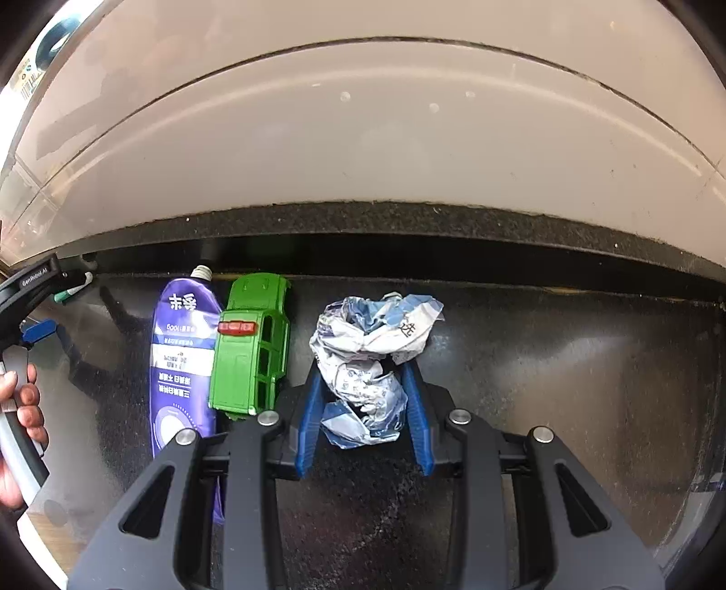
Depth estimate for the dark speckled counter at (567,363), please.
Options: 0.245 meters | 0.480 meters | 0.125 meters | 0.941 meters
0.125 meters
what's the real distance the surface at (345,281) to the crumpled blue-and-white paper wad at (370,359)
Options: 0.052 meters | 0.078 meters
0.052 meters
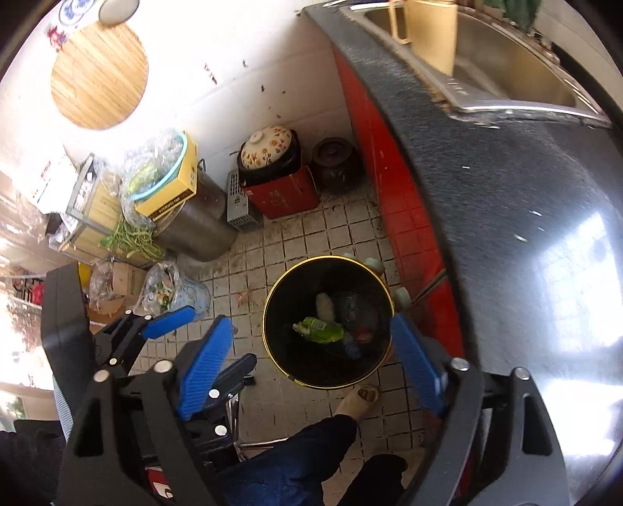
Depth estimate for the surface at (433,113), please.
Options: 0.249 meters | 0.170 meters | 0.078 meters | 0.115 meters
0.170 meters
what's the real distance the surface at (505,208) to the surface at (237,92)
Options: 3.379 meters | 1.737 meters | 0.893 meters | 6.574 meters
0.893 meters
